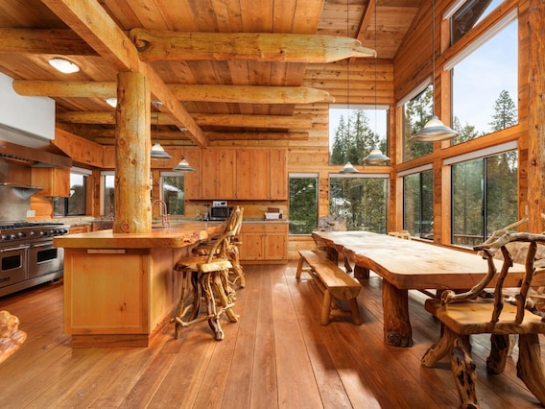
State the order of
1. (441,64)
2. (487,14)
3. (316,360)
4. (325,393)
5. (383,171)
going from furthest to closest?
(383,171), (441,64), (487,14), (316,360), (325,393)

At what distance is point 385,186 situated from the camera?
6.47 metres

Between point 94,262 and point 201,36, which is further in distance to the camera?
point 201,36

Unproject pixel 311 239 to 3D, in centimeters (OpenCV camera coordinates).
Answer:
(89, 80, 643)

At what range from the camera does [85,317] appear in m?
2.34

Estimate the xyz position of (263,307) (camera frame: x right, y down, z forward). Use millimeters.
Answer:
(-97, 1160, 3199)

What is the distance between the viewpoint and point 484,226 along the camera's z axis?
3.87m

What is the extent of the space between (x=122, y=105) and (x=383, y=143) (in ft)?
18.2

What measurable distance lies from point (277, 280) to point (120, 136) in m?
2.92

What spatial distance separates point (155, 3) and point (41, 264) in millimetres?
3749

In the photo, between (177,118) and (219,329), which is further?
(177,118)

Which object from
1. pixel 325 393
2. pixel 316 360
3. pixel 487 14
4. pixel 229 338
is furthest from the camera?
pixel 487 14

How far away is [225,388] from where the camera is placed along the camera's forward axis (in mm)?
1751

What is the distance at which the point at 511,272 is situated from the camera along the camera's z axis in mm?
1814

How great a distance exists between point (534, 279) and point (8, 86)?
6.40 metres

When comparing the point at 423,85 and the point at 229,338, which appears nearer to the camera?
the point at 229,338

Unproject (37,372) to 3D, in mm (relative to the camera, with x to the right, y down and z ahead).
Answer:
(-1586, 1142, 1983)

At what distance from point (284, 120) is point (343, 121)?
1.88m

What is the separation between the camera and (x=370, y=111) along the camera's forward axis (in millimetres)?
6575

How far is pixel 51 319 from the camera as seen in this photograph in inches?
116

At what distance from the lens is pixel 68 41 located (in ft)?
8.59

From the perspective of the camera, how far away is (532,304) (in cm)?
187

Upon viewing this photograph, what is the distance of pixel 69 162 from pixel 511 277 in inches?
230
